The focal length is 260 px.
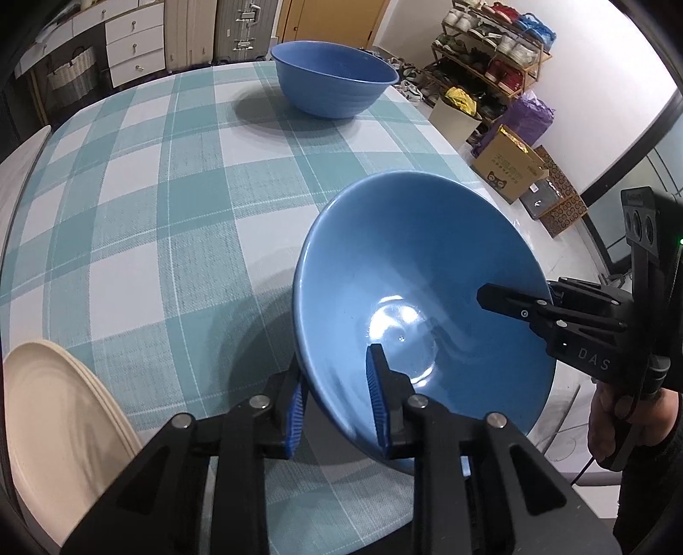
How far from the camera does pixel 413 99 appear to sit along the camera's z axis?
1210mm

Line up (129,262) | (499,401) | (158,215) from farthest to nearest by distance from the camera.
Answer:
(158,215)
(129,262)
(499,401)

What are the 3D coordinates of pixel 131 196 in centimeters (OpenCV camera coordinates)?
(-20.8, -8.6, 18.9)

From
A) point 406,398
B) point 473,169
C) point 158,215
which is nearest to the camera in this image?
point 406,398

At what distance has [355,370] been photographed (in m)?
0.141

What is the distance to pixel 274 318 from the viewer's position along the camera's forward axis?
0.186m

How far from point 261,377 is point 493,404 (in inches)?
6.25

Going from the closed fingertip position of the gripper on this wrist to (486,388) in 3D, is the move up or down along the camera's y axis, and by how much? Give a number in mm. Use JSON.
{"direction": "down", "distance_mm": 38}

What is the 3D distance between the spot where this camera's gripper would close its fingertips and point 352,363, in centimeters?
1.7

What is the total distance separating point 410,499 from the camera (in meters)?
0.151

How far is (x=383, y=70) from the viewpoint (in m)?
0.276

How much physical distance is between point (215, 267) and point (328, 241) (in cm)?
10.8

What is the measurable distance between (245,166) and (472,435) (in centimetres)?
27.7

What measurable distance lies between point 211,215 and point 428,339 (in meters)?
0.205

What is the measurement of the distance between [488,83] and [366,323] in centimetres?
164.3

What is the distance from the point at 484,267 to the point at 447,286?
3.2 cm

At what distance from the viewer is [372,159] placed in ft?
0.954

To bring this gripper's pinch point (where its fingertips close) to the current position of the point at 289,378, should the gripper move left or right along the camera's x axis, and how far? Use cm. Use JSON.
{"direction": "left", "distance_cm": 1.8}

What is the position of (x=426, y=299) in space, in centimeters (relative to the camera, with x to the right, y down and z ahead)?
(6.4, 1.2, 18.8)

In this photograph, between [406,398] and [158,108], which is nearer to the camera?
[406,398]

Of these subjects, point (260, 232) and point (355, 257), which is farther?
point (260, 232)

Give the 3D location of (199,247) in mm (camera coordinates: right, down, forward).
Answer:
(-115, -29, 191)

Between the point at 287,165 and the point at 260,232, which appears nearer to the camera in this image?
the point at 260,232

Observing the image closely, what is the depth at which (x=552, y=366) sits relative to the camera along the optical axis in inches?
4.73

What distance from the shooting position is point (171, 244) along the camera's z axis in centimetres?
18.5

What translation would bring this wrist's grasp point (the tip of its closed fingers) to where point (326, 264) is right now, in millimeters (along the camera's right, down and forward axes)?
(-7, -44, 3)

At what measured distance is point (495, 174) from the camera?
1108mm
